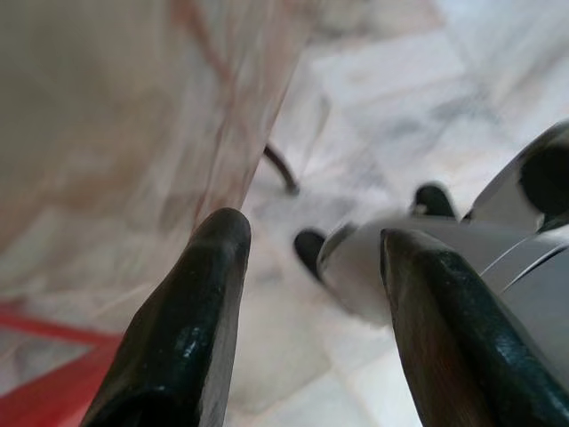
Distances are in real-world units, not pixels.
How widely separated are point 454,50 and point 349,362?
0.685 m

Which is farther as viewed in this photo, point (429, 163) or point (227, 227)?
point (429, 163)

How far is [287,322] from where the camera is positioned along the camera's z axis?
2.207ft

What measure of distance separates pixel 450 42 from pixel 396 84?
6.53 inches

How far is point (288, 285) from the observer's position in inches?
26.91

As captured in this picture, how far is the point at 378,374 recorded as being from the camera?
26.30 inches

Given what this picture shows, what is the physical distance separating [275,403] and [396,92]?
0.654 m

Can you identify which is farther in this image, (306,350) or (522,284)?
(306,350)

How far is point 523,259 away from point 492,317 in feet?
0.449

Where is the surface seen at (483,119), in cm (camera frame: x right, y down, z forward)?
(40.4, -19.5, 74.7)

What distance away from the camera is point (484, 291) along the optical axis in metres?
0.065

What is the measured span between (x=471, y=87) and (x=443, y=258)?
32.32 inches

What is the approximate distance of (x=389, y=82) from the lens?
758mm

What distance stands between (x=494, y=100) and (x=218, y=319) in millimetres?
865

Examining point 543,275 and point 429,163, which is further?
point 429,163

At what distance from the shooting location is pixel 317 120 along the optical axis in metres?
0.739

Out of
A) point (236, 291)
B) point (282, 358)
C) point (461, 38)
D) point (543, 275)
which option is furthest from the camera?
point (461, 38)

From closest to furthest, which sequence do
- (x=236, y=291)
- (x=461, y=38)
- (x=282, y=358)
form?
(x=236, y=291), (x=282, y=358), (x=461, y=38)

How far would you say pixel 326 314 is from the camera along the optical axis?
677mm

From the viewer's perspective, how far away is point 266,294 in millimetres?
679

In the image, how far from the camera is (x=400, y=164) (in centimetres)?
72.6

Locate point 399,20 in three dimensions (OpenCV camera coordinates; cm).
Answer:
(24.5, -42.5, 79.1)

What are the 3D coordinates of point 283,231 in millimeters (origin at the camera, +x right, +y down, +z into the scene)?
(-10, 35, 700)
